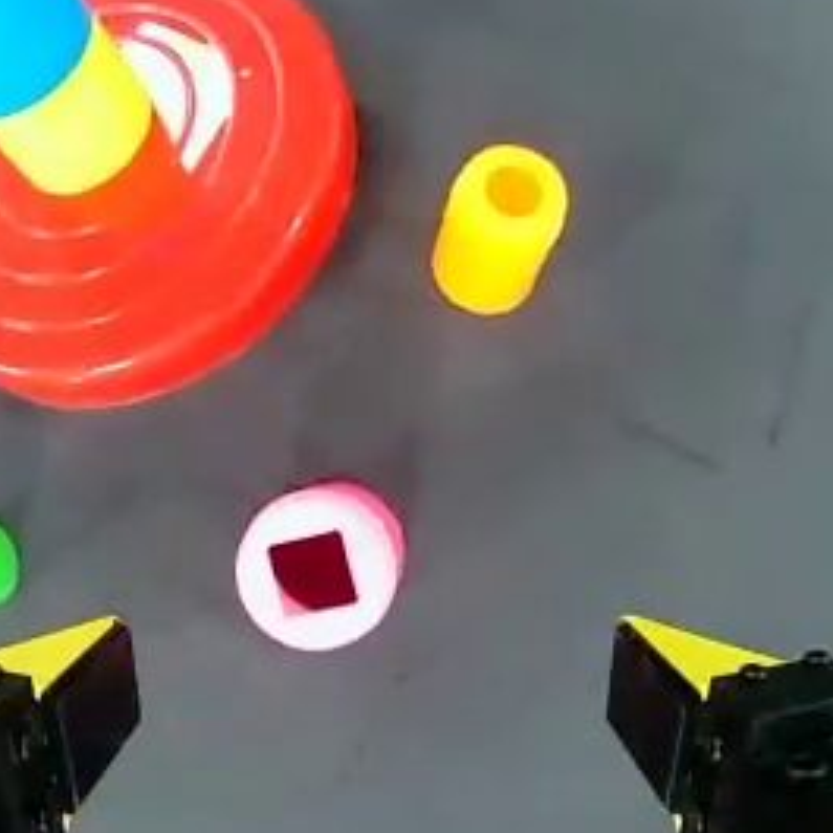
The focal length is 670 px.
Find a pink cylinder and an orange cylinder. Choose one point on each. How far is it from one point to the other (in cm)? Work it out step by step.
Pink cylinder: pixel (325, 545), depth ≈ 13.8 cm
Orange cylinder: pixel (507, 199), depth ≈ 15.8 cm
Difference in the image plane ≈ 9.1 cm
Depth difference = 15.8 - 13.8 = 2.0 cm
Straight-line distance = sqrt(difference in the image plane^2 + depth difference^2) = sqrt(9.1^2 + 2.0^2) = 9.3 cm
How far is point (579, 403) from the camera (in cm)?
19.1
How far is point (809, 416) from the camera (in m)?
0.188
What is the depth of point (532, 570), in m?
0.184
